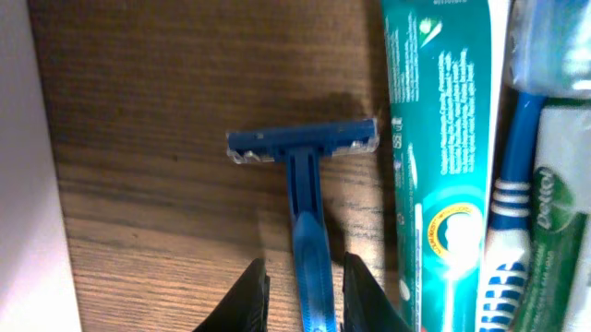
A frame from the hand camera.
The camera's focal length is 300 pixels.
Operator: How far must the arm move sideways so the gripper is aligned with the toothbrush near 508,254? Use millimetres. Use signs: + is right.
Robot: +59
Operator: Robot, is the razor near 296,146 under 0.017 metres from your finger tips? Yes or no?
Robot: No.
